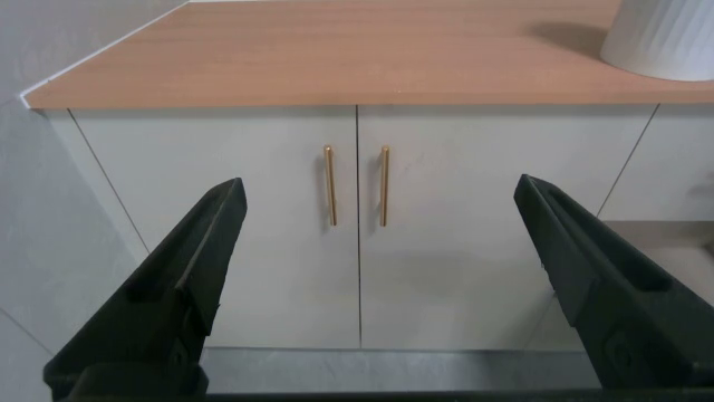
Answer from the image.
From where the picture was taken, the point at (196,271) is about 89mm away.
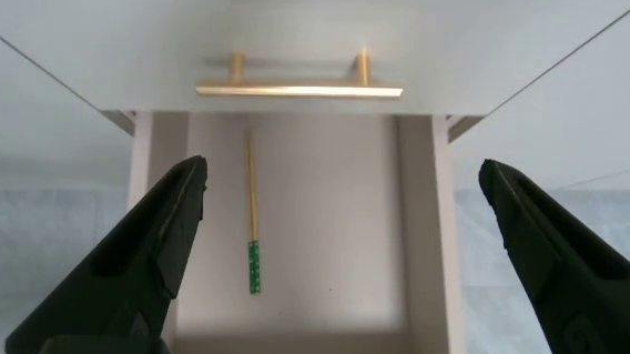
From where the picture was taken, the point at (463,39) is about 279mm away.
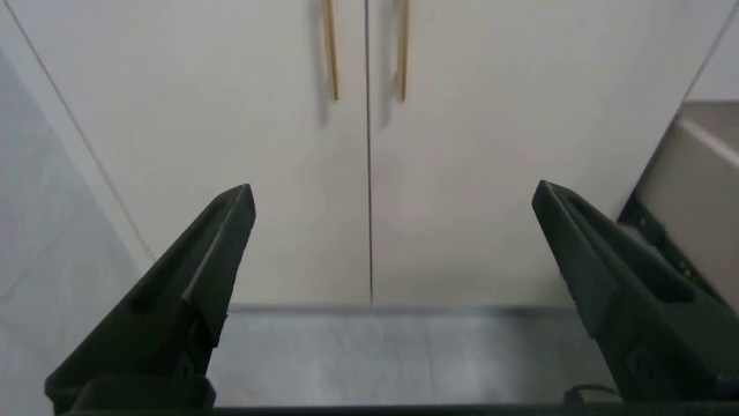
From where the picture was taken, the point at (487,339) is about 866mm away.
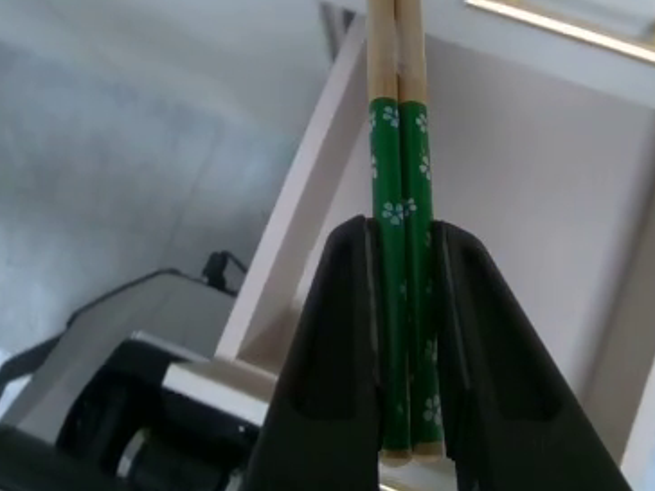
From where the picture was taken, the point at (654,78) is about 441mm away.
